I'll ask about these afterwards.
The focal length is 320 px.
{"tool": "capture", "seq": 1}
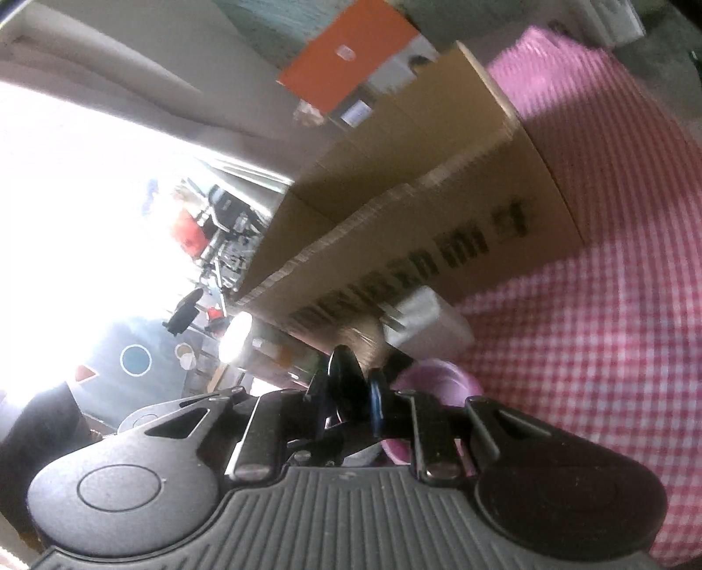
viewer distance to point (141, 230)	195 cm
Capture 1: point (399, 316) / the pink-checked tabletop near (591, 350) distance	12 cm
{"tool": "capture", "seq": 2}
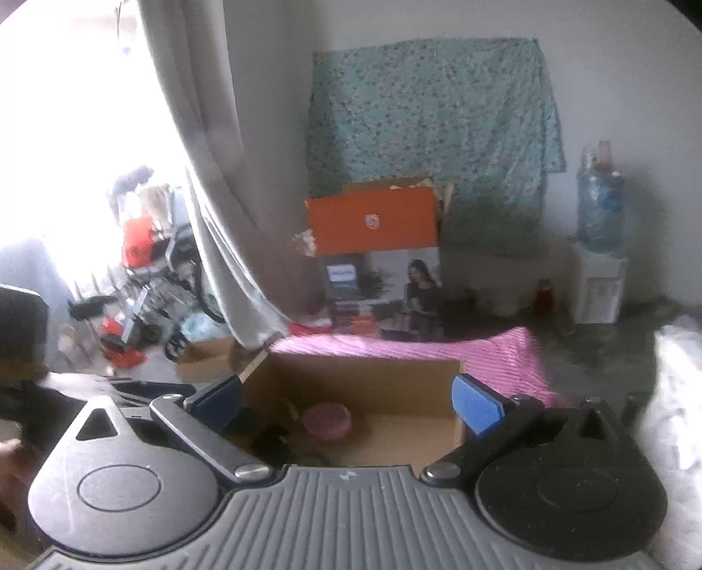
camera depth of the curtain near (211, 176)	116 cm
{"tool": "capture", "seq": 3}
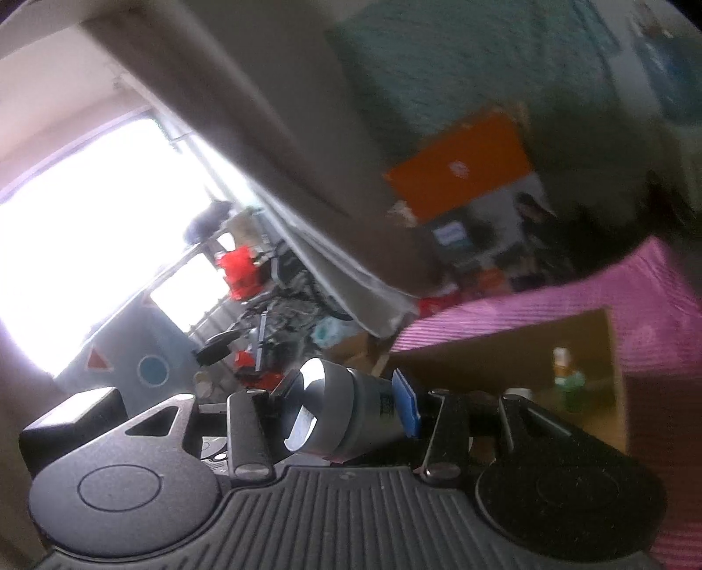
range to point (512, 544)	4 cm
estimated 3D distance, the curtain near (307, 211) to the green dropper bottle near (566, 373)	111 cm
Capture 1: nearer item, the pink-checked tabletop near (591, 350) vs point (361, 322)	the pink-checked tabletop near (591, 350)
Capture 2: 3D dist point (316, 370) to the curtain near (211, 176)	103 cm
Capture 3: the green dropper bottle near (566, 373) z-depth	27 cm
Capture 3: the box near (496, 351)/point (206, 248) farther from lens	point (206, 248)
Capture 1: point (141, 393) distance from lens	172 cm
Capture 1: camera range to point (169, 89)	100 cm
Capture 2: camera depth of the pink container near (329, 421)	46 cm
